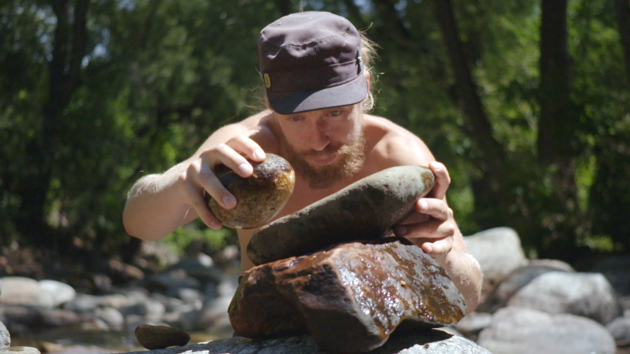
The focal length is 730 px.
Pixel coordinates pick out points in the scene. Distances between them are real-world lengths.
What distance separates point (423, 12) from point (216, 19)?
411 cm

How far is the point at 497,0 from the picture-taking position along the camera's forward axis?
41.9 ft

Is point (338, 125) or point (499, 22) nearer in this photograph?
point (338, 125)

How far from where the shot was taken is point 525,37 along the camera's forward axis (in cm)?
1198

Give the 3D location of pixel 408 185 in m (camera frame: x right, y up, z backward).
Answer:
(0.32, -0.03, -2.50)

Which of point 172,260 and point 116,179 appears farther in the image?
point 172,260

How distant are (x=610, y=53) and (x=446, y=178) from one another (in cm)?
824

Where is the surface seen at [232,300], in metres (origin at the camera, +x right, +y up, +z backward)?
(-0.31, -0.46, -2.73)

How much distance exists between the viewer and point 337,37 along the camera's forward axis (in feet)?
9.80

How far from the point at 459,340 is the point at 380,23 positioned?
1131cm

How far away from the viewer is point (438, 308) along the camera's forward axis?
2556mm

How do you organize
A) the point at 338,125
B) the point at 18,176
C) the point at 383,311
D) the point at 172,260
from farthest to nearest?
the point at 172,260, the point at 18,176, the point at 338,125, the point at 383,311

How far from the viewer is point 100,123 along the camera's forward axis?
1250 cm

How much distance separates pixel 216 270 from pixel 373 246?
1330 cm

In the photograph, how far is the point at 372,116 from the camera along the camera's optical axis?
3.98 metres

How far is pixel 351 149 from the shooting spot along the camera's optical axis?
3.44 meters

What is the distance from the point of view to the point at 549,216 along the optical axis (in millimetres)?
10924

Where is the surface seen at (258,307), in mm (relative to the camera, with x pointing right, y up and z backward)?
(-201, -466, -2600)

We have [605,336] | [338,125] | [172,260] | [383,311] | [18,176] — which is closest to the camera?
[383,311]

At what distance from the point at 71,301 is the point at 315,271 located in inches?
352

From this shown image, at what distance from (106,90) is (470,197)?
1325 cm

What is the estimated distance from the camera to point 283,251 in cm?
260

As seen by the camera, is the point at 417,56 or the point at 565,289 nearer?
the point at 565,289
